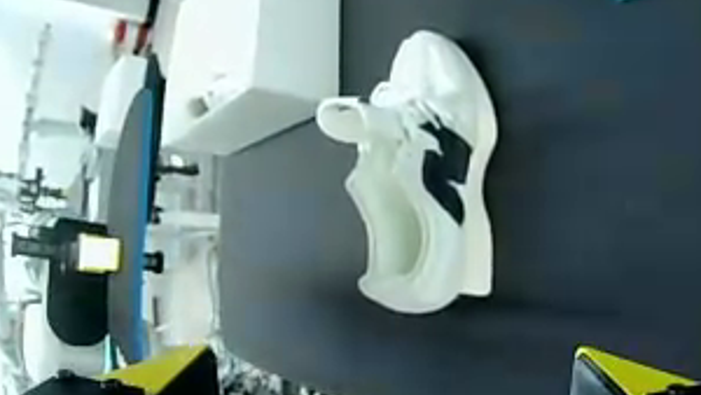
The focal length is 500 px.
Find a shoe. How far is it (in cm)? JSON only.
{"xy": [417, 181], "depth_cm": 43.2}
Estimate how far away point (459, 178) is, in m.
0.466
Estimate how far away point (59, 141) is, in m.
3.789
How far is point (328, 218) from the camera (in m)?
0.678
